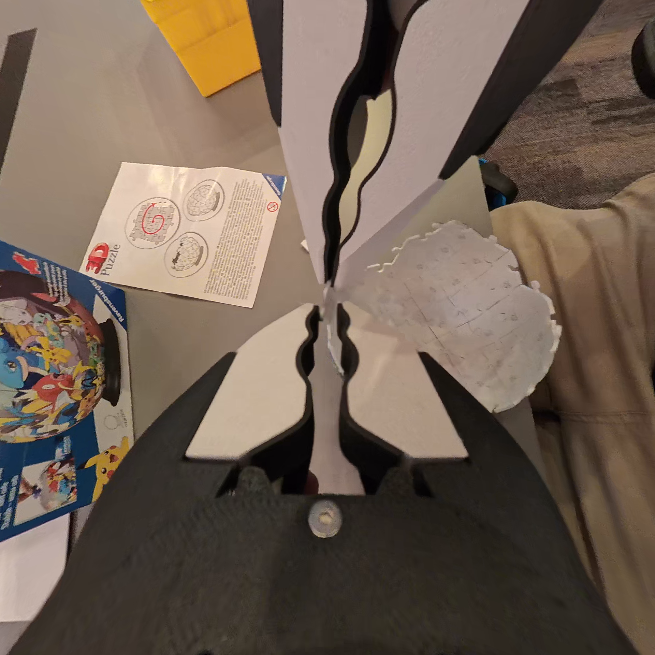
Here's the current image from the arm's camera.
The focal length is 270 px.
Input: is pixel (473, 601) nearer to camera compared to the half-built puzzle shell @ (461, 311)
1: No 2: Yes
Output: 2
Input: Depth estimate for pixel (508, 550), please.
1: 7 cm 2: 10 cm 3: 15 cm 4: 5 cm
Output: 4
Input: depth of pixel (527, 294)
1: 25 cm 2: 17 cm 3: 52 cm 4: 36 cm
Output: 2
Input: From the camera, how far is pixel (377, 129)?
1: 29 cm 2: 14 cm
Output: 1
Input: depth from camera for pixel (495, 431)
1: 1 cm 2: 3 cm 3: 7 cm
Output: 3
Input: Does pixel (17, 476) lie beyond 40 cm of the camera?
1: No 2: Yes
Output: 1
